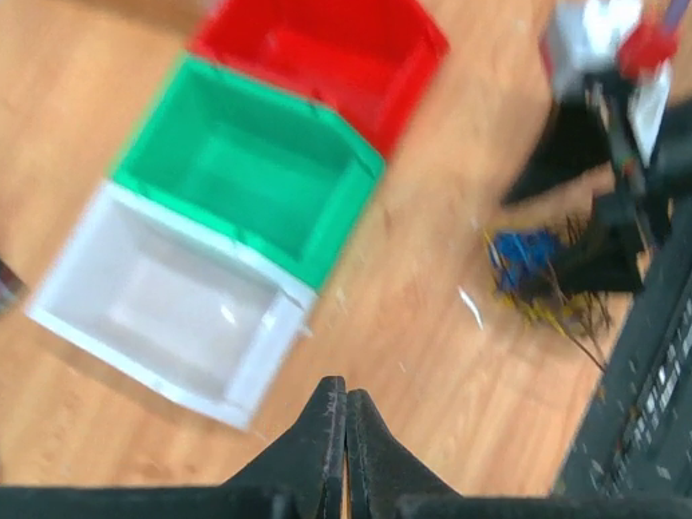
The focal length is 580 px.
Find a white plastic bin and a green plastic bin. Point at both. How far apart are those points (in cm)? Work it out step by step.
White plastic bin: pixel (162, 297), depth ≈ 50.2 cm
Green plastic bin: pixel (245, 157), depth ≈ 51.9 cm
Offset across the image ≈ 14.5 cm
Depth offset = 51.9 - 50.2 = 1.7 cm
Total distance = √(offset across the image² + depth offset²) = √(14.5² + 1.7²) = 14.6 cm
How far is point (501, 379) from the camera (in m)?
0.450
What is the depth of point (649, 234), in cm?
32.9
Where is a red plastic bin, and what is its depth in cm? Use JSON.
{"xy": [352, 50], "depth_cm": 52.6}
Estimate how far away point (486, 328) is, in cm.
46.0
